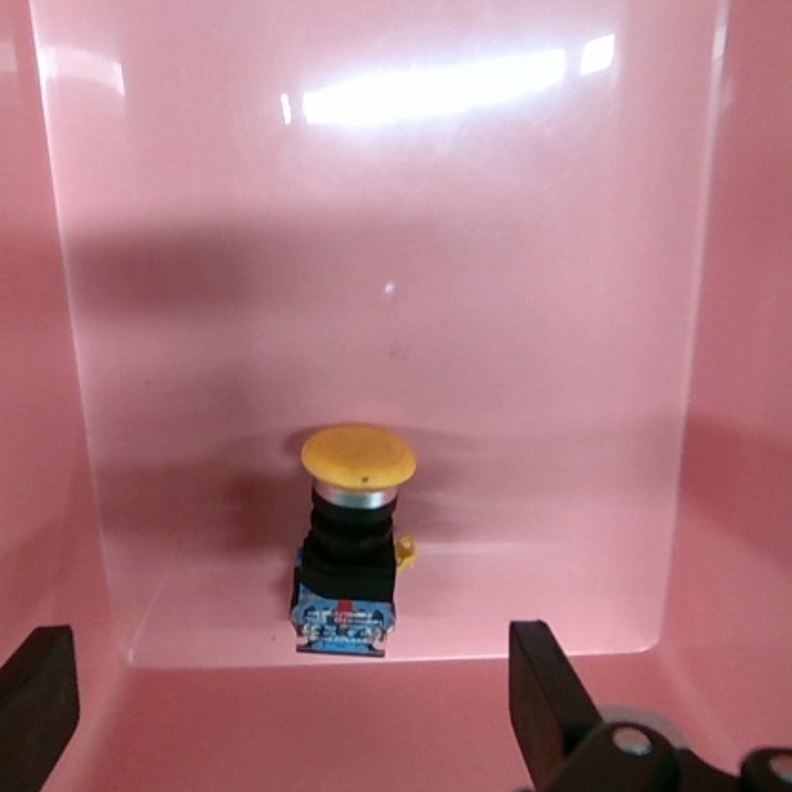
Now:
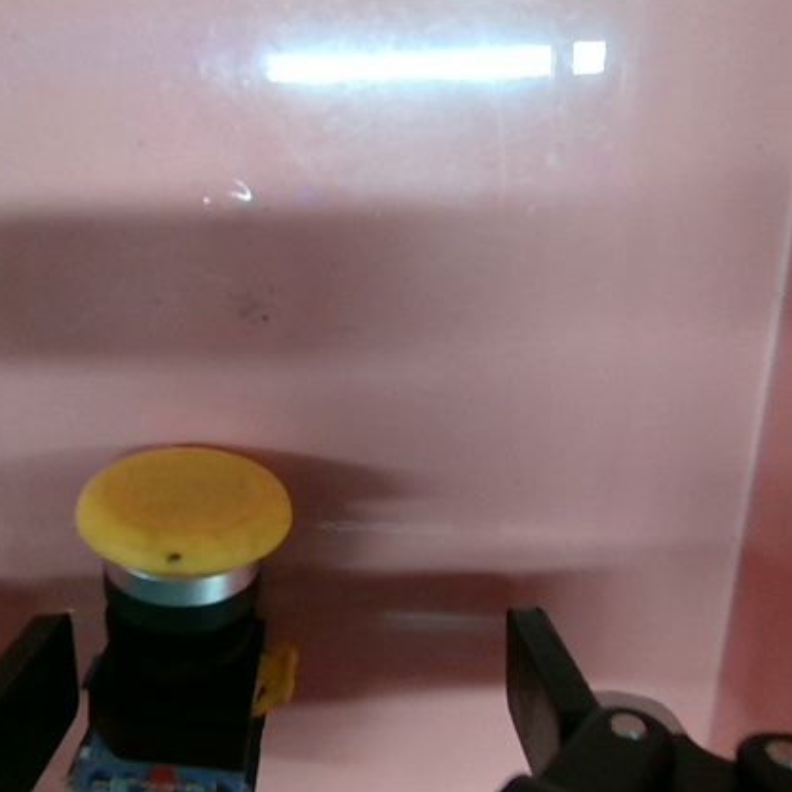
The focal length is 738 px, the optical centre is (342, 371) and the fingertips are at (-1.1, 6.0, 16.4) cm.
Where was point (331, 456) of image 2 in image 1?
[433, 429]
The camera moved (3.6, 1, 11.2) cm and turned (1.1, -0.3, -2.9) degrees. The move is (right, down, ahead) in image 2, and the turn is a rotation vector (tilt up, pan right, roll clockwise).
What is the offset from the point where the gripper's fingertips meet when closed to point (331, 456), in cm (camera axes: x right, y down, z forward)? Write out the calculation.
Same point in image 1: (433, 429)
Lens distortion: small
With the camera's turn undone = (433, 429) rotated by (-1.1, 0.3, 2.9) degrees = (434, 448)
Disparity in x = 434 - 331 = 103 px
Pixels from centre = 434 - 342 = 92 px
Depth = (focal length * move right - pixels from centre * move ahead) / disparity = (738 * 3.6 - 92 * 11.2) / 103 = (2656.8 - 1030.4) / 103 = 1626.4 / 103 = 15.8 cm
Right of the camera = (x - centre x) * depth / focal length = (331 - 342) * 15.8 / 738 = -0.2 cm
Down from the camera = (y - centre y) * depth / focal length = (456 - 371) * 15.8 / 738 = 1.8 cm
From the fingertips = (right, down, depth) - fingertips = (-0.2, 1.8, 15.8) - (-1.1, 6.0, 16.4) = (0.9, -4.2, -0.6) cm
Between the fingers? no
